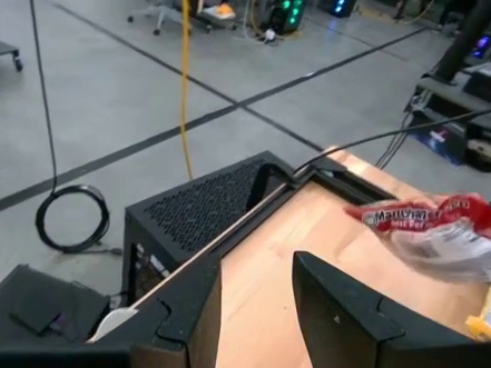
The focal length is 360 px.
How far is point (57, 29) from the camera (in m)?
3.24
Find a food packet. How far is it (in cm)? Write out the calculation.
Pixel: (439, 231)
Opposite edges: (448, 196), (448, 280)
Size in the image = 280 - 196 = 84 px
Real size ≈ 7.1 cm
Distance = focal length · real size / size in the image = 360 · 7.1 / 84 = 30.4 cm
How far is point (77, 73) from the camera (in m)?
2.70
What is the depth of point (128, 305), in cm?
114.7
